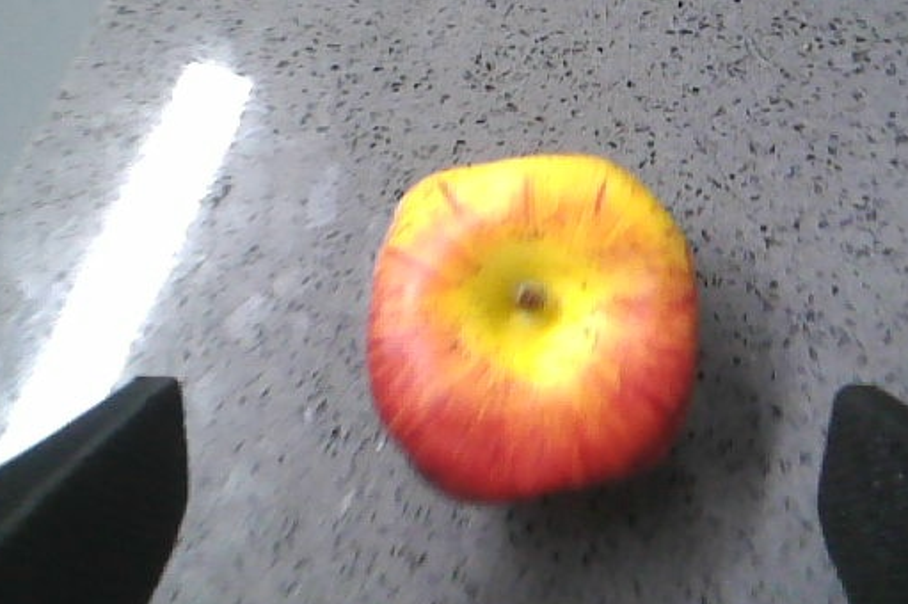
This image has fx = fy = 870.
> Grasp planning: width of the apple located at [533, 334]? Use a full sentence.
To grasp the apple located at [533, 334], the gripper must open about 6.0 centimetres.
